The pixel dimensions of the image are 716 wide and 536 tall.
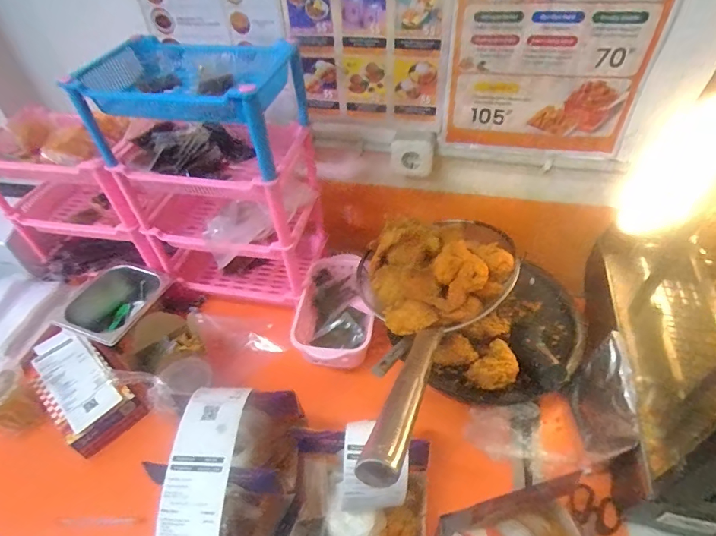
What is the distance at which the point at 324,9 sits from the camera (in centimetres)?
66.2

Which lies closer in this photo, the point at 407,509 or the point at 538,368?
the point at 407,509

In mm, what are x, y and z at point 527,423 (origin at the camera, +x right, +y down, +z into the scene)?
(270, 247, 675)

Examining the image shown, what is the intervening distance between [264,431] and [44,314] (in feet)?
1.576

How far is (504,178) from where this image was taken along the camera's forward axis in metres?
0.842

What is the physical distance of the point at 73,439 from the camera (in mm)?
633

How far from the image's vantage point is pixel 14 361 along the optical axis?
2.278 ft

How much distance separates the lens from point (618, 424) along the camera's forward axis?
0.574 metres

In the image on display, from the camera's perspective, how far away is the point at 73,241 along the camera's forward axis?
0.836m

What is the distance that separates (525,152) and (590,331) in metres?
0.341

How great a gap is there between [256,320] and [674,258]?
0.707m

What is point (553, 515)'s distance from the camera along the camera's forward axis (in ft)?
1.830

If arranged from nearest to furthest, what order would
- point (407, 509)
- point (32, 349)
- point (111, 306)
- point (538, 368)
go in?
point (407, 509)
point (538, 368)
point (32, 349)
point (111, 306)

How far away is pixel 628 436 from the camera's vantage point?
1.807 feet

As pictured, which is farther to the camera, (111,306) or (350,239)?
(350,239)

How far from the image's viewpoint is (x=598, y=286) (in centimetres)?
78.7

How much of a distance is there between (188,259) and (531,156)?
71.4cm

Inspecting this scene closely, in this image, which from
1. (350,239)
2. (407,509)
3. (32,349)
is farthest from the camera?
(350,239)

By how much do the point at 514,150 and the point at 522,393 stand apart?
43.3 centimetres

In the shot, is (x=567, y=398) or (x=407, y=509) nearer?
(x=407, y=509)

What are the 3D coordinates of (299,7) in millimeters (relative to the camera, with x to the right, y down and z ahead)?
(-91, -403, 656)

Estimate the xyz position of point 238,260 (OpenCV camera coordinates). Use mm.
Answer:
(-256, -15, 910)

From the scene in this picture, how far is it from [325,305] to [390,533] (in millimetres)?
428
